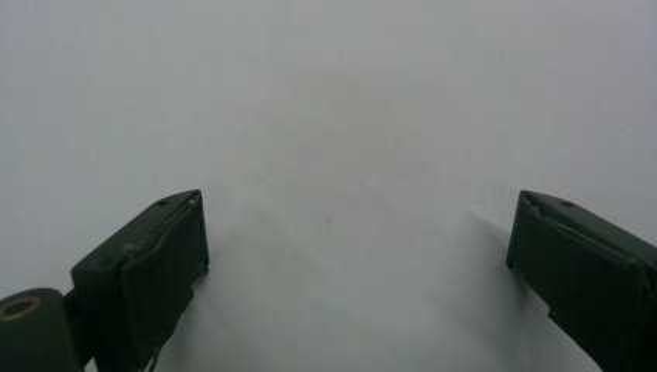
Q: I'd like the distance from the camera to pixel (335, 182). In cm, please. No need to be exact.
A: 11
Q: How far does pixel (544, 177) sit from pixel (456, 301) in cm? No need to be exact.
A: 6
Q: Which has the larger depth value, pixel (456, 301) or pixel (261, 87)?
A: pixel (261, 87)
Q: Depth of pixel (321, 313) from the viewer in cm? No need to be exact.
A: 9
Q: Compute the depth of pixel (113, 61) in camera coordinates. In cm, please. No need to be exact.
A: 14
